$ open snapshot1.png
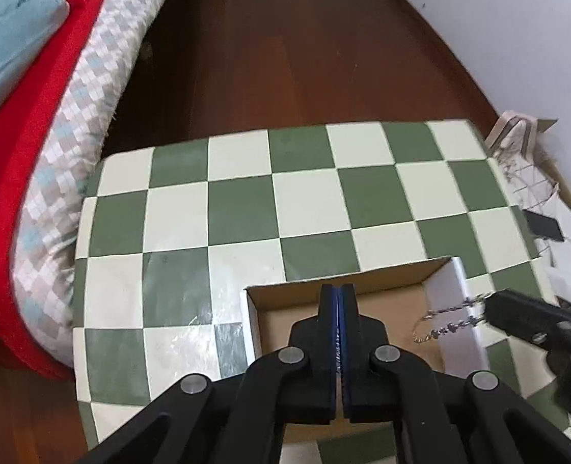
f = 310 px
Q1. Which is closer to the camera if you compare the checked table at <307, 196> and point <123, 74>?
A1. the checked table at <307, 196>

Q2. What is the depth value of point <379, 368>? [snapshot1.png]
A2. 7.3 cm

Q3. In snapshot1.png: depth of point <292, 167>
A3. 36.2 cm

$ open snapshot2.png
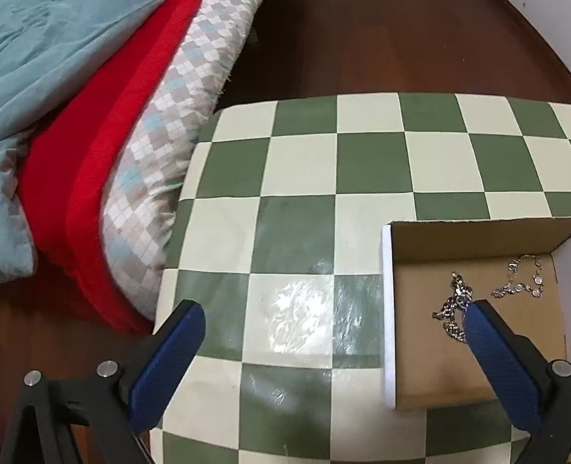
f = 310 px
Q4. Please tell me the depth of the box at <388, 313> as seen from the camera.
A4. 17.5 cm

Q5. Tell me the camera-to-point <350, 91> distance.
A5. 97.6 cm

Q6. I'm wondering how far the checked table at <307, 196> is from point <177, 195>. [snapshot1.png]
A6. 15.0 cm

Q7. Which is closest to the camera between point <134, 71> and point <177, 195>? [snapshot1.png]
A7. point <177, 195>

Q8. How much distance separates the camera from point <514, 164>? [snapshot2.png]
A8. 26.7 cm

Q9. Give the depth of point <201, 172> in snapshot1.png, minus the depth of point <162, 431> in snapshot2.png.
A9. 12.4 cm

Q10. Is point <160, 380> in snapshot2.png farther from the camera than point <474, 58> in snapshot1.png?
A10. no

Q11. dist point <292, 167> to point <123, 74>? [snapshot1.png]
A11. 44.1 cm

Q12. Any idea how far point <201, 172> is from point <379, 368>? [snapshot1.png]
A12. 32.9 cm

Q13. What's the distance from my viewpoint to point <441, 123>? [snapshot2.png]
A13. 31.0 cm

